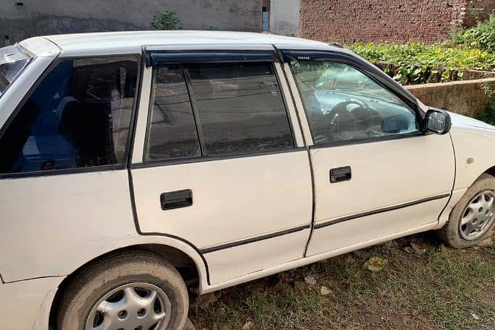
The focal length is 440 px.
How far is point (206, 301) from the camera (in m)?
3.12
